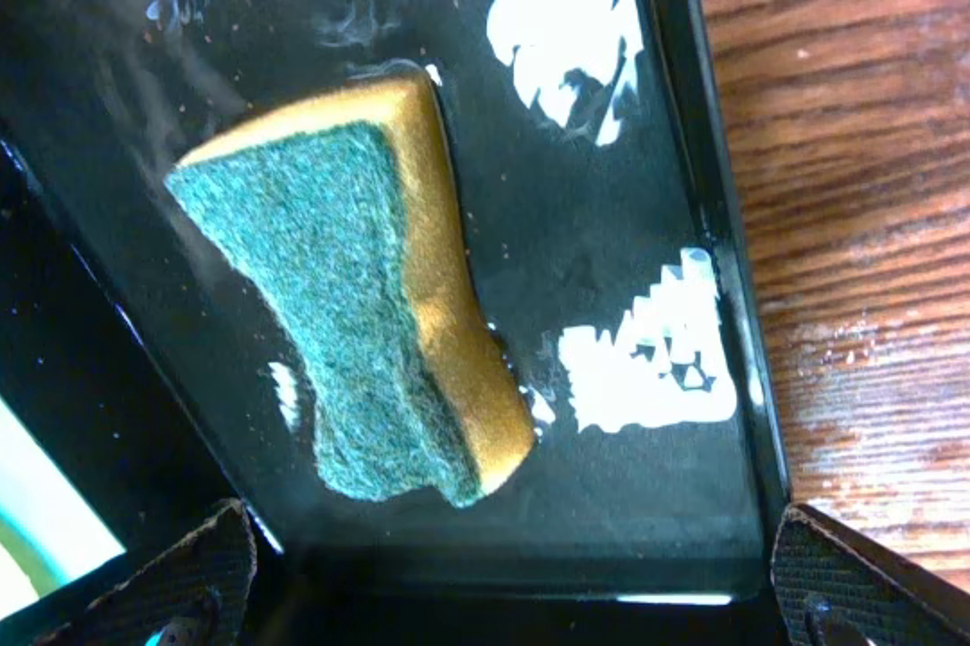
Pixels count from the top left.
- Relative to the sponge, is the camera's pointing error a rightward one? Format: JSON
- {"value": "yes"}
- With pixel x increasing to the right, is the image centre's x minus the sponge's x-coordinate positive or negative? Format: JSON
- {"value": "positive"}
